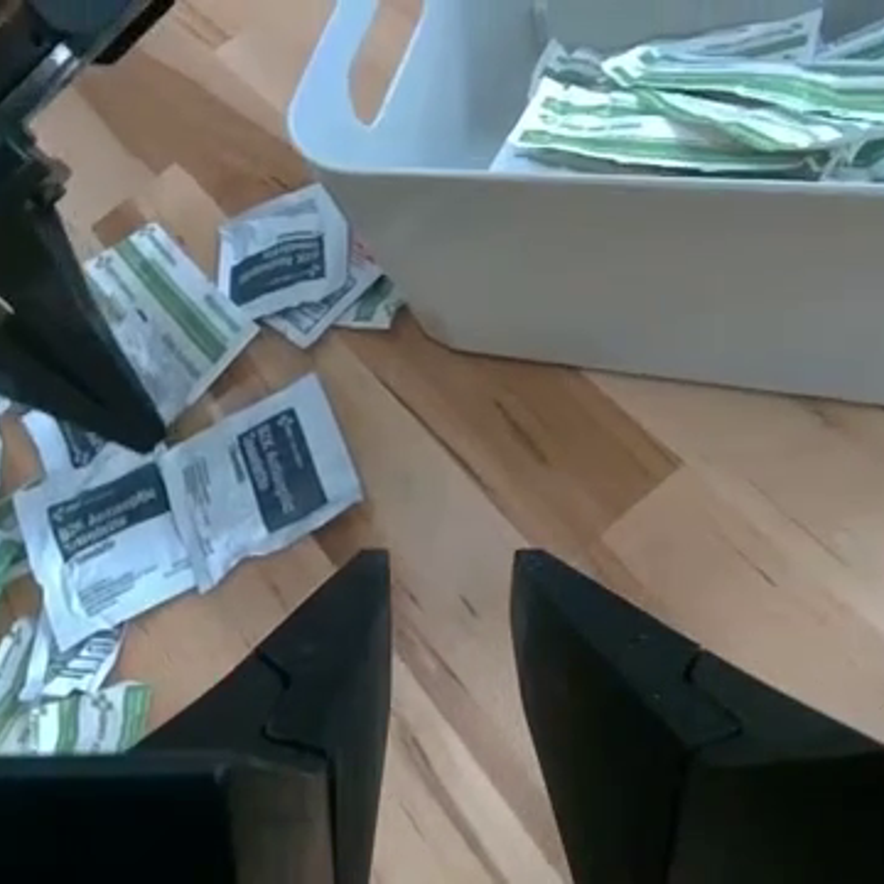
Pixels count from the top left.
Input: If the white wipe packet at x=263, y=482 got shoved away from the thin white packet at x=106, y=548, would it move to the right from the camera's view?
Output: Yes
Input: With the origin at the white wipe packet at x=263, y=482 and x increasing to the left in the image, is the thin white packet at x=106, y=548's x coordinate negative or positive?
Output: Positive
